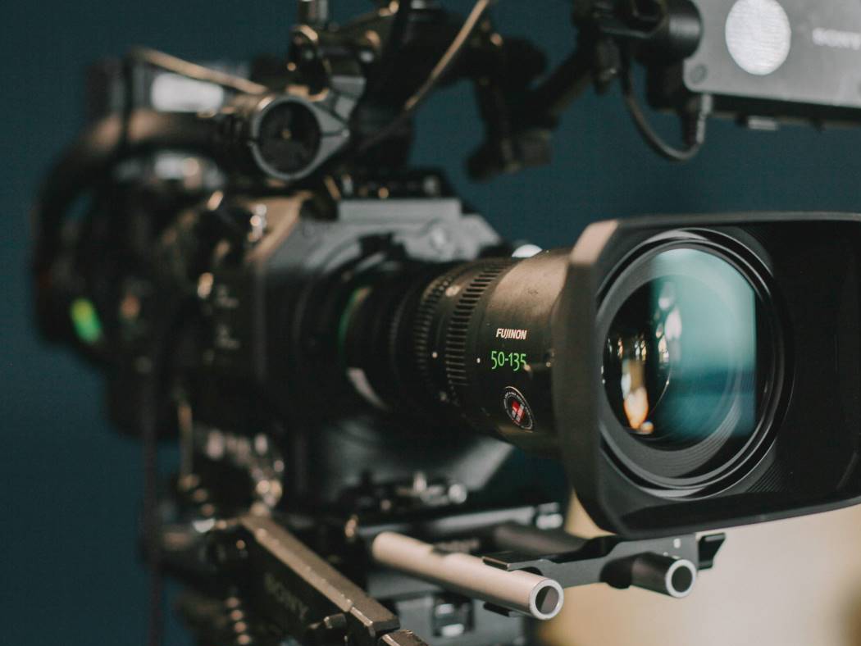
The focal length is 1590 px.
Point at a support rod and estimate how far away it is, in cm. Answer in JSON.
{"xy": [469, 576], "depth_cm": 63.3}
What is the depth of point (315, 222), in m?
0.760
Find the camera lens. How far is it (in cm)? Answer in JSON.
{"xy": [640, 334], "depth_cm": 61.7}
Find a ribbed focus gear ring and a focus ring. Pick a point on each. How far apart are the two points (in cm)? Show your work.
Ribbed focus gear ring: pixel (451, 330), depth ≈ 68.0 cm
Focus ring: pixel (463, 325), depth ≈ 67.1 cm
Offset in the image plane ≈ 0.6 cm
Depth offset = 68.0 - 67.1 = 0.9 cm
Total distance = sqrt(offset in the image plane^2 + depth offset^2) = sqrt(0.6^2 + 0.9^2) = 1.1 cm
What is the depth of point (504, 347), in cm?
61.8
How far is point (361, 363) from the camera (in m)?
0.753
